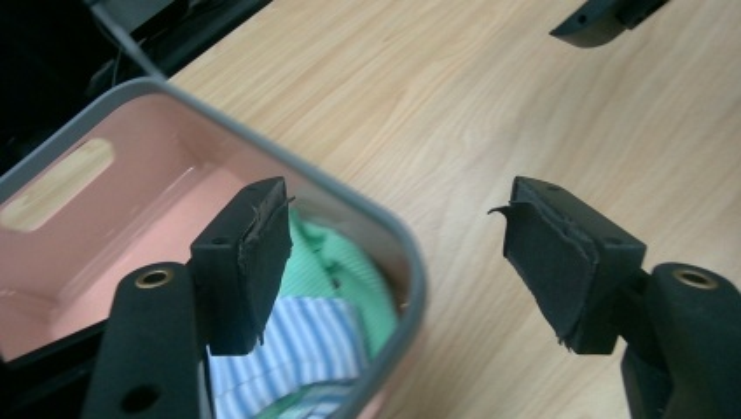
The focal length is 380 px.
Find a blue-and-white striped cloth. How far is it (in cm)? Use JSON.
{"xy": [310, 353], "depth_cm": 19.8}
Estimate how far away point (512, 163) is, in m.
0.259
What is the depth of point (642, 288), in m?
0.071
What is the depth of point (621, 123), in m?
0.255
